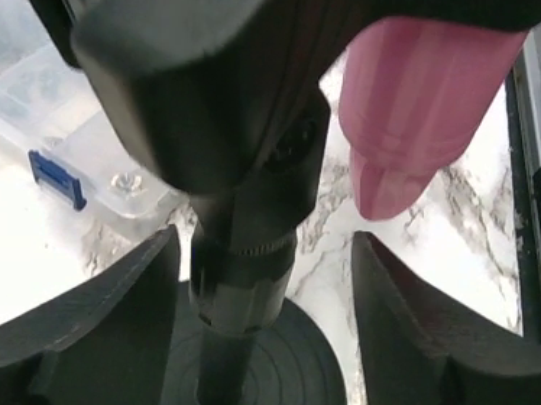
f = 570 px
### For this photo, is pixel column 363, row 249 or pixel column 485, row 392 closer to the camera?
pixel column 485, row 392

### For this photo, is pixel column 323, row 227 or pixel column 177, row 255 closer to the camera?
pixel column 177, row 255

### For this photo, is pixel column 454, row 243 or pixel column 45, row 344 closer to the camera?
pixel column 45, row 344

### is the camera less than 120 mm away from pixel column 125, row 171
No.

